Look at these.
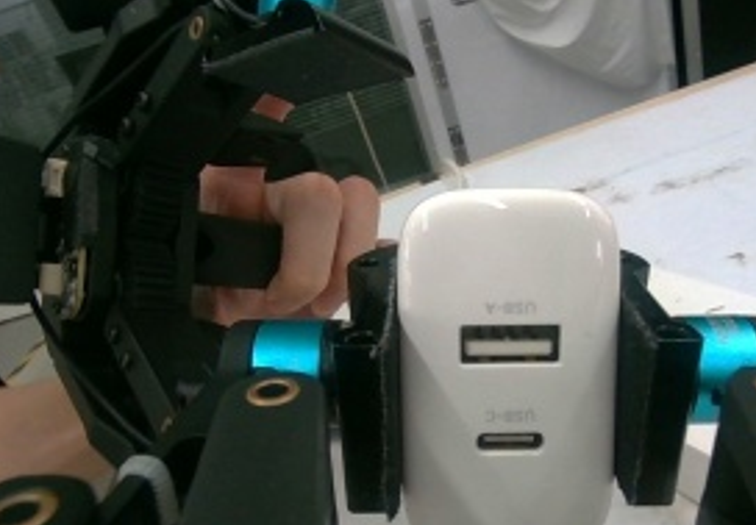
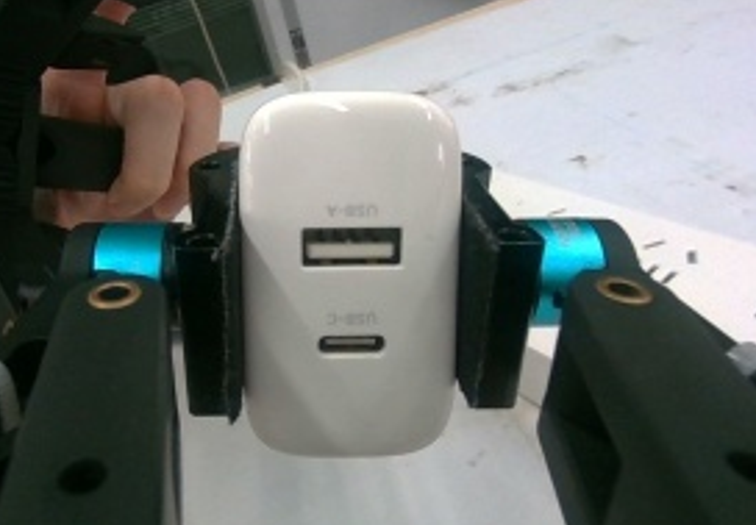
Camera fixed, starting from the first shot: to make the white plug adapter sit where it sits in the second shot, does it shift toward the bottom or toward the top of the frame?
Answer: toward the top
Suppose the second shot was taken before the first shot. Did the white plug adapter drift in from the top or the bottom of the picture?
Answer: the top
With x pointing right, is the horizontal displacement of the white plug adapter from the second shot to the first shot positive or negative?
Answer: positive
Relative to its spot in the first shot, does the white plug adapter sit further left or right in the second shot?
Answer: left
